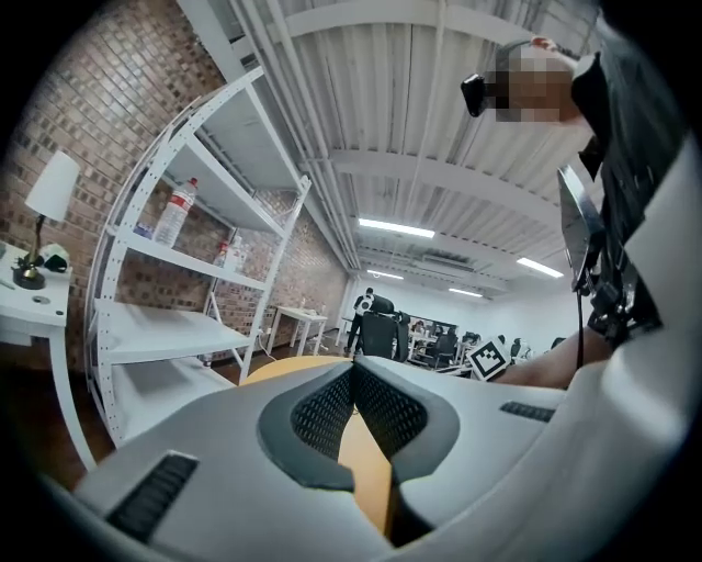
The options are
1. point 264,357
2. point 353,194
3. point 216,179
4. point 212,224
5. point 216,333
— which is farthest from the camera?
point 353,194

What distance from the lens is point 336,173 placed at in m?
2.123

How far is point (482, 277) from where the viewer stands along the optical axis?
146.58 inches

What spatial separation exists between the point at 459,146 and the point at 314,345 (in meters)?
3.821

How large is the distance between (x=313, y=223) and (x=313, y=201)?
0.365m

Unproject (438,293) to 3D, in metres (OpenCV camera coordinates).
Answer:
(2.410, 0.333, 4.363)

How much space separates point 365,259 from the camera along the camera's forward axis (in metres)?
4.555

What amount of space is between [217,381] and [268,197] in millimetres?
1780

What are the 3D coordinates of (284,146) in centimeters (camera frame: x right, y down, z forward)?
(-75.5, -150.6, 146.3)

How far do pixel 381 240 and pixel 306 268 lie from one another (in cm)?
200.3

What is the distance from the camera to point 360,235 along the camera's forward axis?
153.46 inches

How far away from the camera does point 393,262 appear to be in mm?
4392

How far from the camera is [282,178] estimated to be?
105.3 centimetres

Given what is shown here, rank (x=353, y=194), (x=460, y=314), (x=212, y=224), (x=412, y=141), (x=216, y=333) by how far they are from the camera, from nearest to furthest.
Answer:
(x=216, y=333)
(x=212, y=224)
(x=412, y=141)
(x=353, y=194)
(x=460, y=314)

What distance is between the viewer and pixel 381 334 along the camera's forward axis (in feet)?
4.946

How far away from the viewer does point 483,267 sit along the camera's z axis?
345.0cm

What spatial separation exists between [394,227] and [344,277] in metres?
2.982

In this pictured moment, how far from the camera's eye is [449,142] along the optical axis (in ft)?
4.125

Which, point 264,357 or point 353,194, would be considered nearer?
point 264,357

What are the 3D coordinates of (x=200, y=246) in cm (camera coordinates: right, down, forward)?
(-117.9, -27.5, 100.2)

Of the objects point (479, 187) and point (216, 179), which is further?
point (479, 187)

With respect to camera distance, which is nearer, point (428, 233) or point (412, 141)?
point (412, 141)

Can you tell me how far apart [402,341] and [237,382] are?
1.887 m
